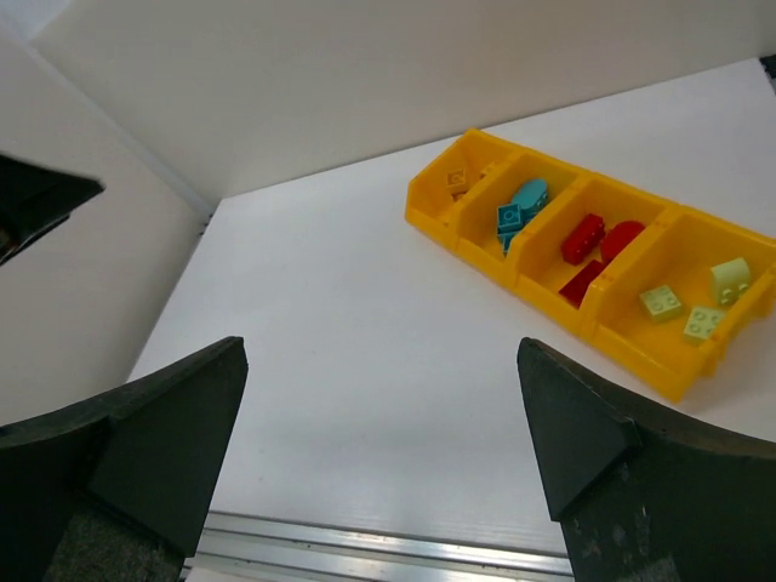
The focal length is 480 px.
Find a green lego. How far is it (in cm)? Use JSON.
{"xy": [663, 306], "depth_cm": 52.4}
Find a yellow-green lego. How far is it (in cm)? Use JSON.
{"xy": [731, 278], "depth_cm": 48.6}
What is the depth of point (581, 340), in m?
0.56
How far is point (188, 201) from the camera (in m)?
1.19
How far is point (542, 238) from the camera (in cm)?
59.5
